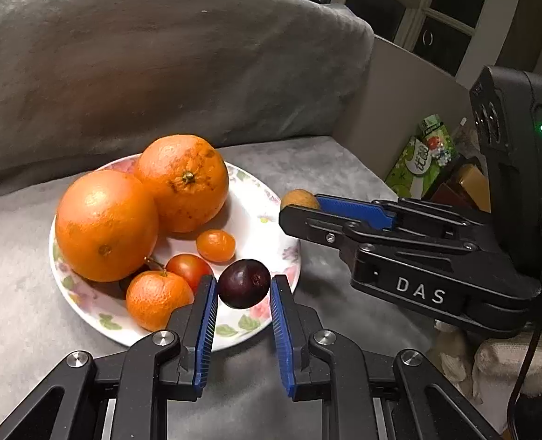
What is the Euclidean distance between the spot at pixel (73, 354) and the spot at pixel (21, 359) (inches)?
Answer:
That's roughly 4.5 in.
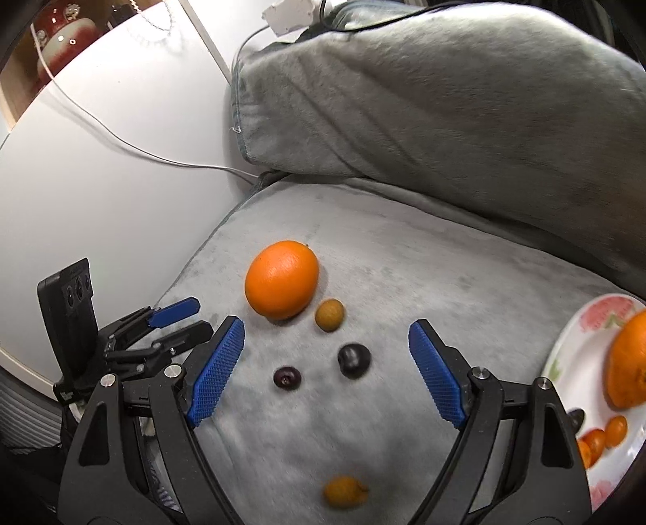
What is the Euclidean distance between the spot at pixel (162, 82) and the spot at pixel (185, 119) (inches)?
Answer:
That's roughly 2.9 in.
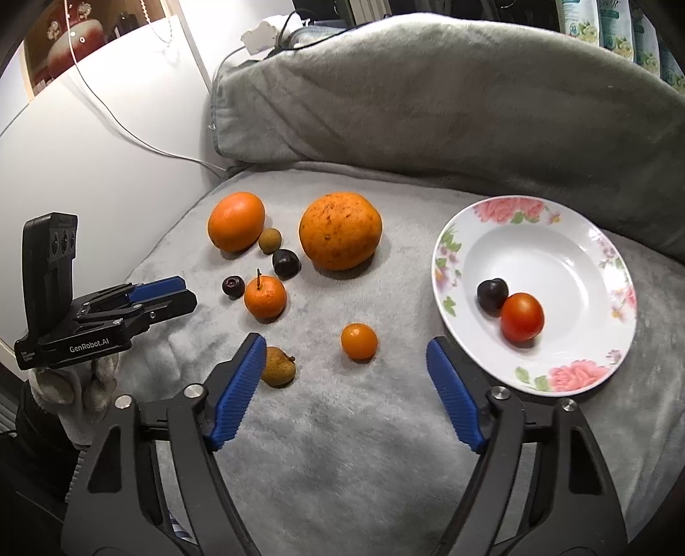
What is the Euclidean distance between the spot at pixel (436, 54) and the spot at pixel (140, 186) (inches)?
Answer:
That's roughly 18.4 in.
